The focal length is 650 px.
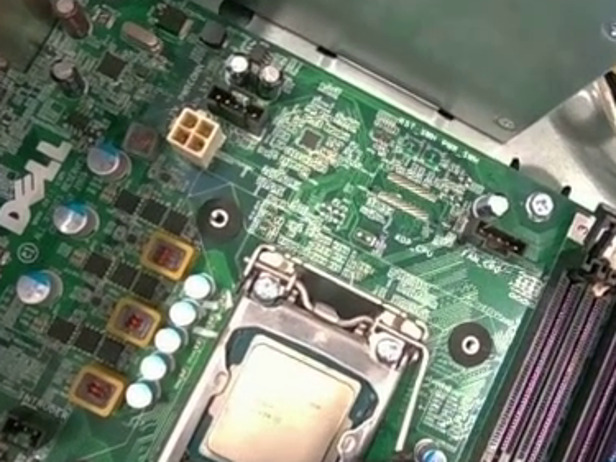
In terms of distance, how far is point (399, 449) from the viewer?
0.169 m

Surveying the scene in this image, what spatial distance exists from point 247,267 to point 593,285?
9.4cm

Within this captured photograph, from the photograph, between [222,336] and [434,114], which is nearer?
[222,336]

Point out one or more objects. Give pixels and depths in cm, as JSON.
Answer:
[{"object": "cpu", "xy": [276, 400], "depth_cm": 16.4}, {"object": "green motherboard", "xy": [378, 193], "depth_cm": 17.7}]

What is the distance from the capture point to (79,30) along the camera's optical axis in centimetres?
17.6

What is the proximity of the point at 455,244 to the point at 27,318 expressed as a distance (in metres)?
0.113

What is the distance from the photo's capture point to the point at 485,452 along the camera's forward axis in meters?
0.165

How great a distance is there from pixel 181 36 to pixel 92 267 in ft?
0.216

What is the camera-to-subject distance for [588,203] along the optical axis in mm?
189

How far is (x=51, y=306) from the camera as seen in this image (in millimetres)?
171

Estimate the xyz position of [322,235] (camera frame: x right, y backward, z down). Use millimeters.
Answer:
(4, -175, 1)

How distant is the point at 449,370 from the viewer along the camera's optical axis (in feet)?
0.566

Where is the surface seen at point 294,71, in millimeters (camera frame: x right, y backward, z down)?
(-3, -180, -44)

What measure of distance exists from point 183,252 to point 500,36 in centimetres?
9.2

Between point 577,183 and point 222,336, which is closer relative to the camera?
point 222,336

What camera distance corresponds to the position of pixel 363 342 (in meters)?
0.169

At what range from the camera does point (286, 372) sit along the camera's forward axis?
0.165m
